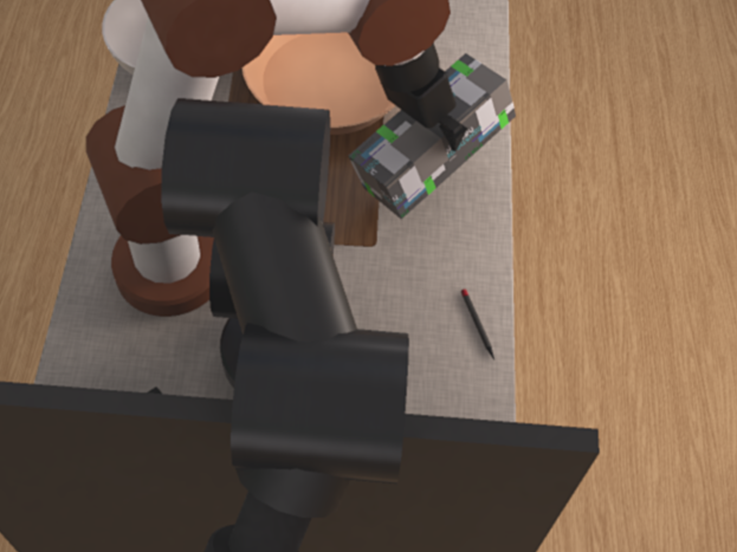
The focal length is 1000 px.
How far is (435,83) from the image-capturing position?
1114mm

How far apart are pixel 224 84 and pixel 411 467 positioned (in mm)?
729

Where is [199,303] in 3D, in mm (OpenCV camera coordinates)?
(-201, 32, 1191)

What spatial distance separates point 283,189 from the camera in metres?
0.71

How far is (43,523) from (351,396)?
55.2cm

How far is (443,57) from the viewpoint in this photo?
1427mm

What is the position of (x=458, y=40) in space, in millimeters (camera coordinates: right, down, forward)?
(130, -339, 1445)

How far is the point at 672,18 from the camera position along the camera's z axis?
2.55m

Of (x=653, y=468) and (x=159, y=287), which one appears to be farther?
(x=653, y=468)

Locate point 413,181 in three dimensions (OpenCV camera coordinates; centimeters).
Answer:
(5.4, -11.3, 120.2)

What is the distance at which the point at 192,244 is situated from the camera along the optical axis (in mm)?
1152

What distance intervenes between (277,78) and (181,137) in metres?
0.70

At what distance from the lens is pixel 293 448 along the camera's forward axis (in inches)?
26.16

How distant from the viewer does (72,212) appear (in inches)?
85.68

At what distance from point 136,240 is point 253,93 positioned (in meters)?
0.35

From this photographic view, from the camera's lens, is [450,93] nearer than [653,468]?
Yes

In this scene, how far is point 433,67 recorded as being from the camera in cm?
110.5

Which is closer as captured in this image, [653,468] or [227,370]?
[227,370]

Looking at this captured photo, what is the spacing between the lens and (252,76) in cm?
135.8

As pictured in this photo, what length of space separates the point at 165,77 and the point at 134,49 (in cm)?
52.5

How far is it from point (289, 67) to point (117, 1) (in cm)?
25.4
